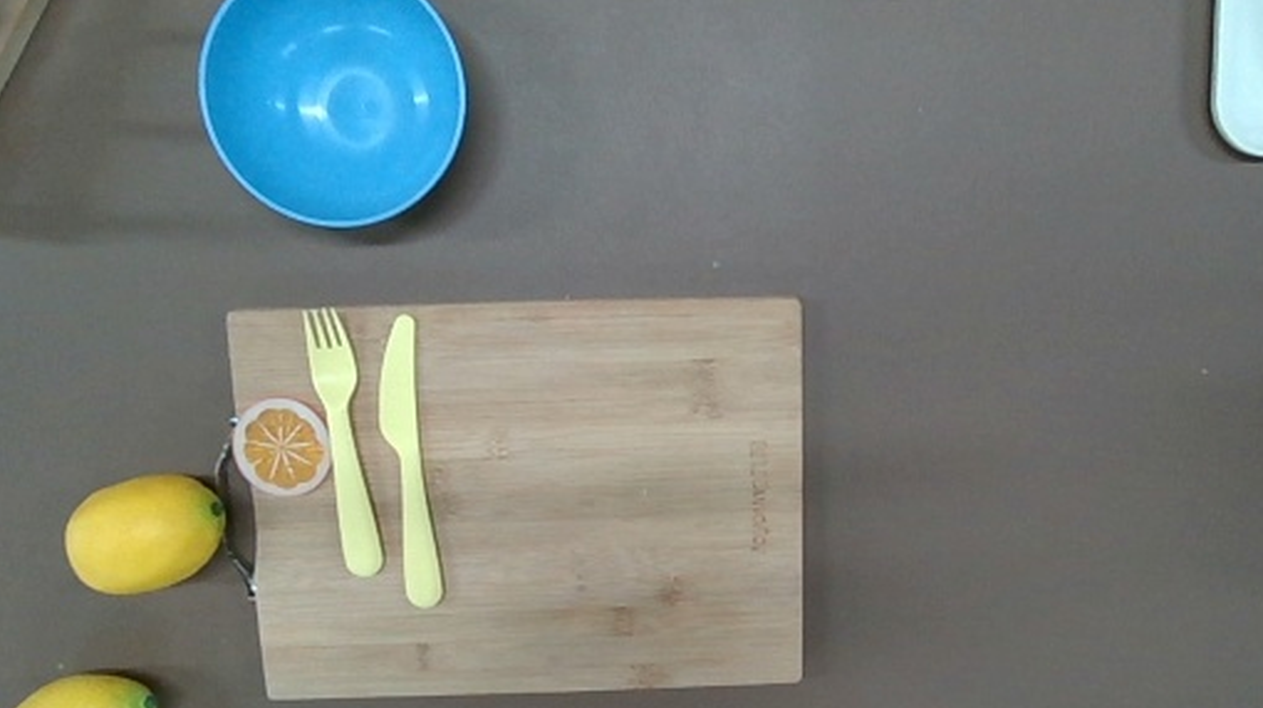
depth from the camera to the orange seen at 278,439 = 21.8 in
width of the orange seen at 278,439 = 2.1 in
